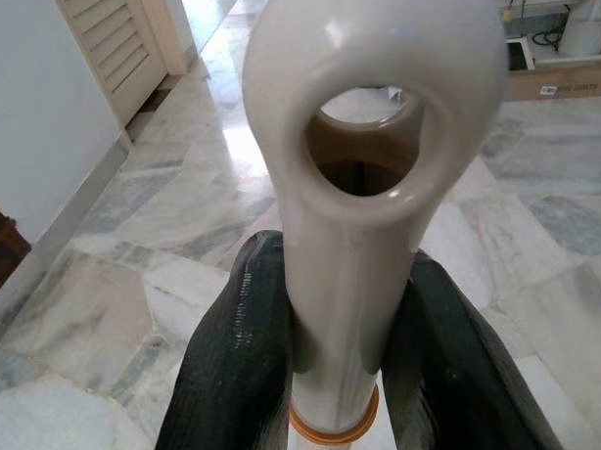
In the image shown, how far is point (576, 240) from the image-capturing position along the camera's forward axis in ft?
3.200

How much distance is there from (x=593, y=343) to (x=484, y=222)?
14.37 inches

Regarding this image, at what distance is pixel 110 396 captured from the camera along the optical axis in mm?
852

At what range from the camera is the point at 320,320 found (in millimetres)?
70

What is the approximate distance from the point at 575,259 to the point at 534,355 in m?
0.285

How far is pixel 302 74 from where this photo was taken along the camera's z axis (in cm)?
7.1

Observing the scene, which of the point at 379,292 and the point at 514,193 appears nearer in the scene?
the point at 379,292

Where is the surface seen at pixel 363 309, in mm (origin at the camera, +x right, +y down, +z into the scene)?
(11, 14, 67)

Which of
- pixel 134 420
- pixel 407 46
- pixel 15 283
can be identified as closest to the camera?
pixel 407 46

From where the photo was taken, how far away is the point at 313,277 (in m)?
0.064

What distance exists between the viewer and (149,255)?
1.134m

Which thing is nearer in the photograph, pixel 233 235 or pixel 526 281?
pixel 526 281

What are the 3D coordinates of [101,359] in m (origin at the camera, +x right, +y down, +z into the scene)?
(-0.456, 0.309, 0.916)

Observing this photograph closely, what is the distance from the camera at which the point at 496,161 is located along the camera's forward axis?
1223 millimetres

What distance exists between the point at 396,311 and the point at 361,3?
52mm

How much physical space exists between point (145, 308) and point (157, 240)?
0.244 m

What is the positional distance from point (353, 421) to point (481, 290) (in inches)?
35.83

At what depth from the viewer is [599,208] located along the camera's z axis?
1.034 m

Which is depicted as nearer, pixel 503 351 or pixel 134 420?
pixel 503 351

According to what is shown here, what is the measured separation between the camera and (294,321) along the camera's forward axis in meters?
0.073

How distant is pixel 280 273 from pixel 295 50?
39 mm

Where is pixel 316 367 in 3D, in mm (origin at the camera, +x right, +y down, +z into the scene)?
(3, 29, 81)

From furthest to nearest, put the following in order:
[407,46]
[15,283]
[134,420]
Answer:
[15,283]
[134,420]
[407,46]
